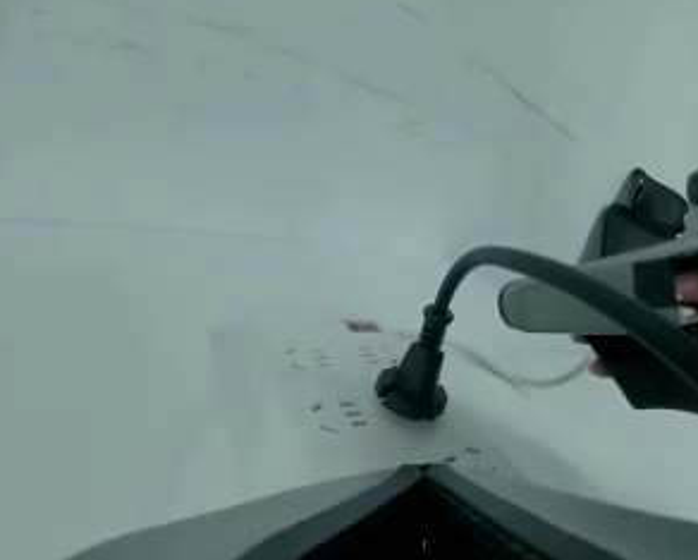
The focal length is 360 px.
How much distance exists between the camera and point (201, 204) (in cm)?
38.4

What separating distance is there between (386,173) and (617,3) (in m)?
0.703

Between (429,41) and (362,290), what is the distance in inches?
13.26

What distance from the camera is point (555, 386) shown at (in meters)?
0.273

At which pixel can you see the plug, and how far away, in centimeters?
[412,386], 16.3 centimeters

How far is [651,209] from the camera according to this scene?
0.881 meters

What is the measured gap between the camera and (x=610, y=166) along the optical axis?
807mm

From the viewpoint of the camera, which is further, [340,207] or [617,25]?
[617,25]

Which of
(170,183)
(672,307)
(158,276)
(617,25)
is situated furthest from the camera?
(617,25)

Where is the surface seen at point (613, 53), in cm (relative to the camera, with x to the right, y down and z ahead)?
(57.5, -53.6, 60.5)

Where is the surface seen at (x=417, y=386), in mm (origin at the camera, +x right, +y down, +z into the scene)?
(31, 50, 162)

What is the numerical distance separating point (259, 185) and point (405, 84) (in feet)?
0.735

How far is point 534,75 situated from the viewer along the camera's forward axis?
1.726 ft

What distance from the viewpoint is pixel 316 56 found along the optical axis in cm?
36.6

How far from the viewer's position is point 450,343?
300 mm

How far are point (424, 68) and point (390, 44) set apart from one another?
0.199ft

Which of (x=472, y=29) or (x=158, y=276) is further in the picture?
(x=472, y=29)

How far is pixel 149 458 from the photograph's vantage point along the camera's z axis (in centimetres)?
13.8
